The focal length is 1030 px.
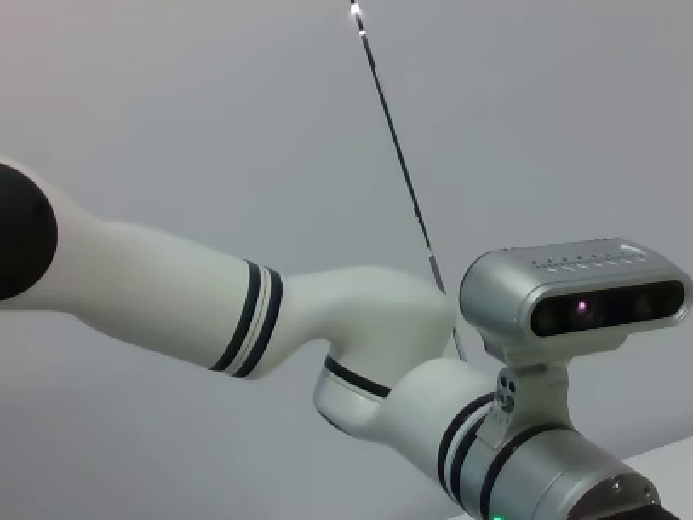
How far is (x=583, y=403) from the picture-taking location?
873 mm

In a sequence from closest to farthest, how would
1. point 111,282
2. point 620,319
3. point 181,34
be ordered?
point 620,319 → point 111,282 → point 181,34

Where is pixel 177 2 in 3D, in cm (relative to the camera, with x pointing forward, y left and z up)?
(84.1, 13.2, 20.2)

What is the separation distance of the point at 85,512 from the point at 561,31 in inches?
21.74

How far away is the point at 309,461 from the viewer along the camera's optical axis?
86.1 centimetres

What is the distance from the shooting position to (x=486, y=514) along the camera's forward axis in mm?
468

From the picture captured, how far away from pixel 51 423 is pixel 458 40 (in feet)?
1.486

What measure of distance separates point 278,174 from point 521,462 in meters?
0.448

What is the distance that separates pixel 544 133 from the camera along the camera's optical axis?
0.858m

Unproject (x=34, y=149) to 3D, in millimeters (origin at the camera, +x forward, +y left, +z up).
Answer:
(839, 243, 86)

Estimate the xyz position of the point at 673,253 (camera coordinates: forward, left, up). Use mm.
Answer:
(864, -278, 6)

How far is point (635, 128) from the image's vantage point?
0.858 meters

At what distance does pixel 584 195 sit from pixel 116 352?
407 mm

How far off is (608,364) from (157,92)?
435 mm

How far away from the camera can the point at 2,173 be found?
501 millimetres

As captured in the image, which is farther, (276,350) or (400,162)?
(400,162)

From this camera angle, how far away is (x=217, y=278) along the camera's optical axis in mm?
547

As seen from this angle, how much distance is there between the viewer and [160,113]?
0.845 m

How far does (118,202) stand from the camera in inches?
33.29

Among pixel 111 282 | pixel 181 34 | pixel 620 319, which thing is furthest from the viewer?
pixel 181 34

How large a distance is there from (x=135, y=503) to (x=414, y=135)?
0.379m
